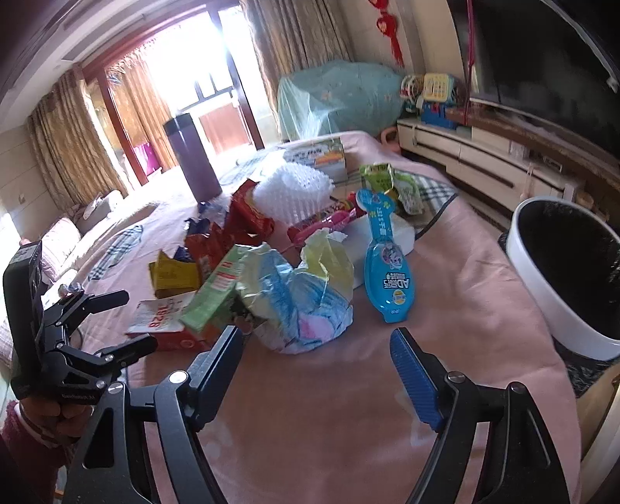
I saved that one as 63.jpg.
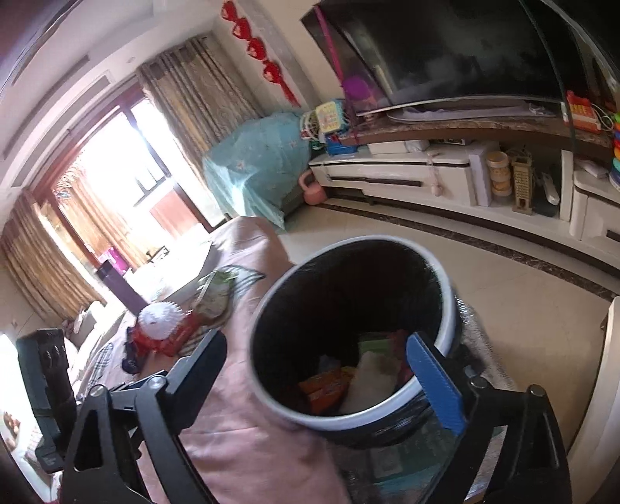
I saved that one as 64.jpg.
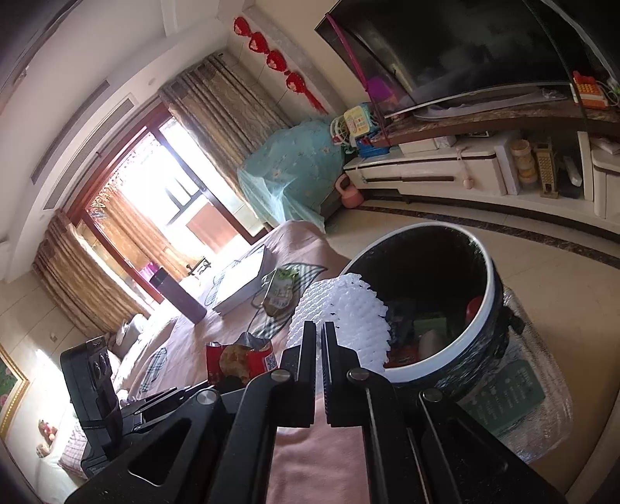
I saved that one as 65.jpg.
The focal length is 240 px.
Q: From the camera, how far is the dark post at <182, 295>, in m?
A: 0.611
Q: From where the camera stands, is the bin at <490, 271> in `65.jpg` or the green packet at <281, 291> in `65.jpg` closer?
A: bin
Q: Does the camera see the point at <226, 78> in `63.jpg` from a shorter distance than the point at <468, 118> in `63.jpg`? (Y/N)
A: N
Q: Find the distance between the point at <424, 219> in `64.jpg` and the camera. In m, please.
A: 1.037
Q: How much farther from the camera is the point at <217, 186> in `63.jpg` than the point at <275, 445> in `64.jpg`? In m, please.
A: 0.291
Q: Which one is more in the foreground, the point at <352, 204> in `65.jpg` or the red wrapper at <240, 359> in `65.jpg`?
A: red wrapper at <240, 359> in `65.jpg`
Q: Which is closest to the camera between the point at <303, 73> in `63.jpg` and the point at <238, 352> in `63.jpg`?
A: point at <238, 352> in `63.jpg`
